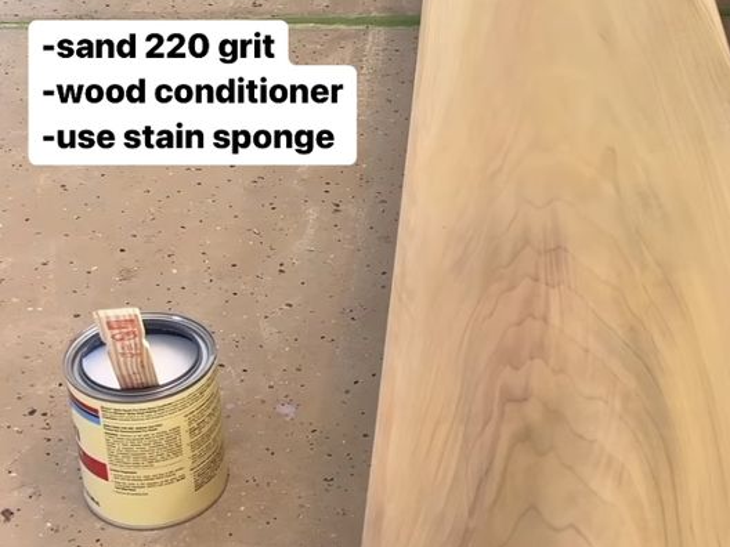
Camera distance of the metal paint can lid?
[A] 1.56 meters [B] 2.69 meters
A

whats closer to the camera the spot at pixel 541,54 or the spot at pixel 622,391
[A] the spot at pixel 622,391 [B] the spot at pixel 541,54
A

What is the depth value of the stain can?
[A] 1.51 meters [B] 6.87 meters [C] 3.22 meters
A

I want to know how far the spot at pixel 559,442 is from the camera.
[A] 7.73 meters [B] 2.34 meters [C] 4.25 meters [D] 1.29 meters
D

